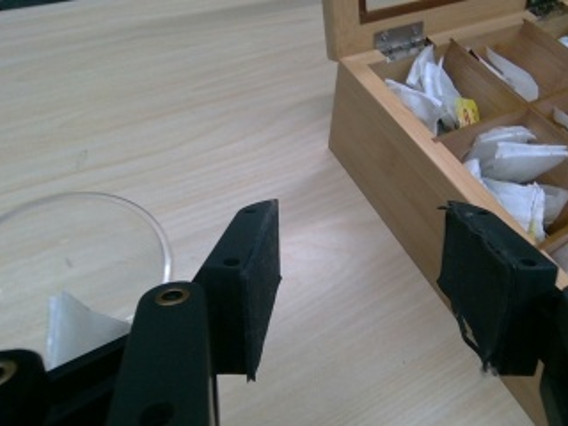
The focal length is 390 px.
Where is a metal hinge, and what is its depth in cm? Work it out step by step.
Location: (400, 41)
Edge pixels: (396, 27), (405, 56)
Apparent size = √((405 − 396)² + (56 − 27)²) = 30 px
Physical size ≈ 1.9 cm
Depth = focal length × physical size / apparent size = 390 × 1.9 / 30 = 24.7 cm
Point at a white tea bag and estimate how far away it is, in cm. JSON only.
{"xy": [519, 75], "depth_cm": 25.6}
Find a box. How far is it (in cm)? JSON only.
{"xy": [400, 160], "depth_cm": 21.2}
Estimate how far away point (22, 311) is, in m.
0.204
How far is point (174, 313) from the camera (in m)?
0.064
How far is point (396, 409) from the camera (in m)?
0.191
